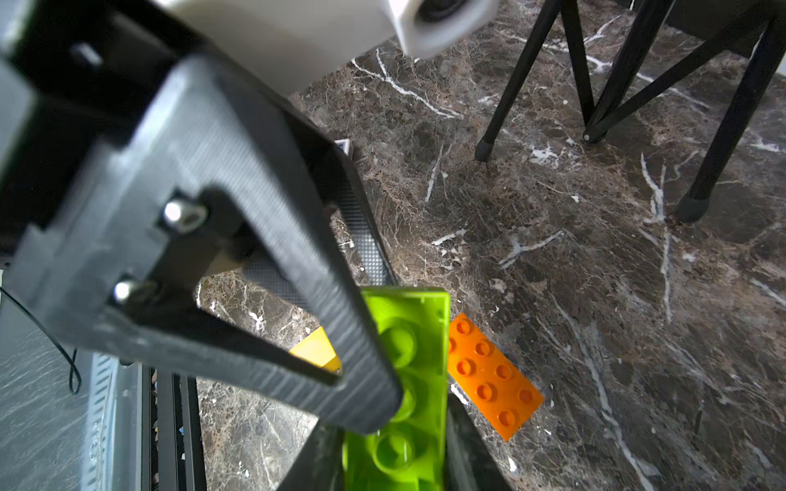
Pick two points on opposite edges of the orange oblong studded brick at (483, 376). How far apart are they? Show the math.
Physical size ≈ 3.1 cm
Opposite edges: (466, 393), (505, 356)
Apparent size = √((505 − 466)² + (393 − 356)²) = 54 px
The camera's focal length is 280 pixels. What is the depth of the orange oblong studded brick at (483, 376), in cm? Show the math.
Depth = focal length × physical size ÷ apparent size = 280 × 3.1 ÷ 54 = 16.1 cm
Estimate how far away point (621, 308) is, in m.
0.241
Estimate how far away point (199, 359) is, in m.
0.065
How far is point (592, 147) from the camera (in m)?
0.312
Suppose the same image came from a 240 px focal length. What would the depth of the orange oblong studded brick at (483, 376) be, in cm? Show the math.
Depth = focal length × physical size ÷ apparent size = 240 × 3.1 ÷ 54 = 13.8 cm
